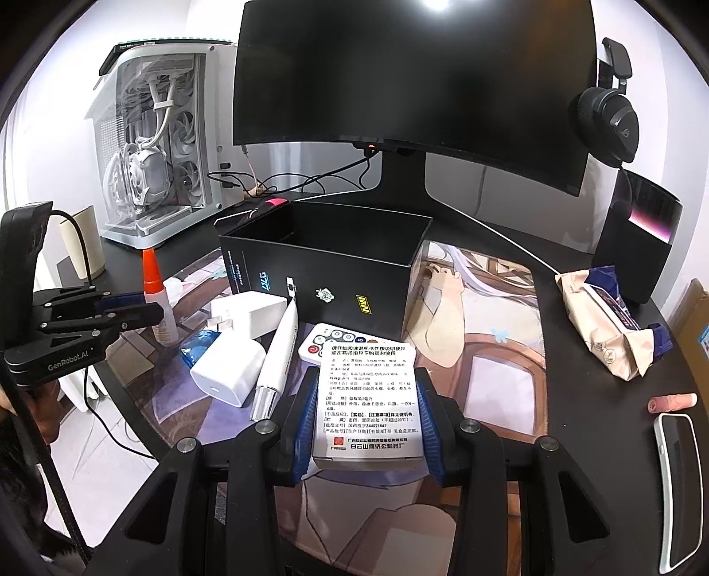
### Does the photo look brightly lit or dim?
Brightly lit

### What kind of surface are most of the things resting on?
A dark desk with an illustrated mat

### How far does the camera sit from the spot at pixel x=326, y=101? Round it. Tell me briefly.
Around 33 centimeters.

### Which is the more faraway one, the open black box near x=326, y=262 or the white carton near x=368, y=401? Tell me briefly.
My answer is the open black box.

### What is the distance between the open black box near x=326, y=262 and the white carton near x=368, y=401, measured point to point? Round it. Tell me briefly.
Just about 12 centimeters.

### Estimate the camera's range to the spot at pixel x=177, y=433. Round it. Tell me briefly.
Its depth is about 14 centimeters.

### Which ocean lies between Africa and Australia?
The Indian Ocean lies between Africa and Australia.

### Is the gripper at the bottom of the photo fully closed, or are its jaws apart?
Jaws apart, around a small box

